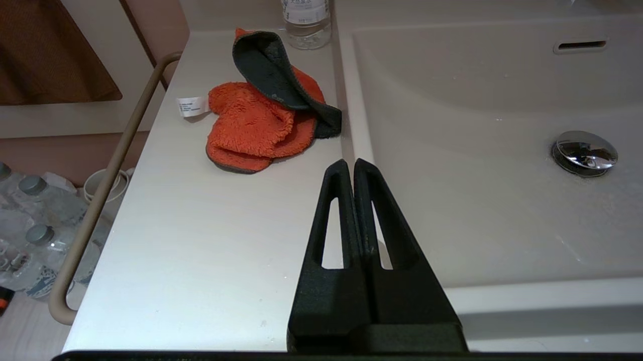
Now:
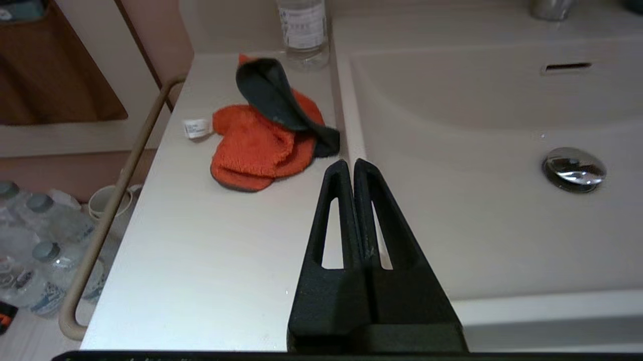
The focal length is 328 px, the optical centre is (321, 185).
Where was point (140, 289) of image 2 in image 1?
[133, 273]
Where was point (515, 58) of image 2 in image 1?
[527, 37]
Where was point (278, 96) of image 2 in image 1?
[277, 73]
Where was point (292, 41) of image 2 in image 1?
[292, 16]
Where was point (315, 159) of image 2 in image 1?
[316, 140]
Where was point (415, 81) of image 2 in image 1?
[421, 60]
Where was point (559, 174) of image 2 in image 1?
[569, 159]
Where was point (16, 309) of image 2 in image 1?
[12, 292]
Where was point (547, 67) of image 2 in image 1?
[560, 45]
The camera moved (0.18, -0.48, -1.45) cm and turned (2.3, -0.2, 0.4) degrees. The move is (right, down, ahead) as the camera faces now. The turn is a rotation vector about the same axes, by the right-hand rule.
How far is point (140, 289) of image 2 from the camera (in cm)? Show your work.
In image 1: (133, 273)
Lens distortion: small
Without the rotation = (133, 273) rotated by (-2.3, 0.2, -0.4) degrees = (133, 288)
Shift in x = 133 - 140 = -7 px, too small to triangulate
Depth ≈ 28.5 cm
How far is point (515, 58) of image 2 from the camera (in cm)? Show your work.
In image 1: (527, 37)
Lens distortion: small
Without the rotation = (527, 37) rotated by (-2.3, 0.2, -0.4) degrees = (524, 51)
Shift in x = 524 - 515 = 9 px, too small to triangulate
Depth ≈ 42.8 cm
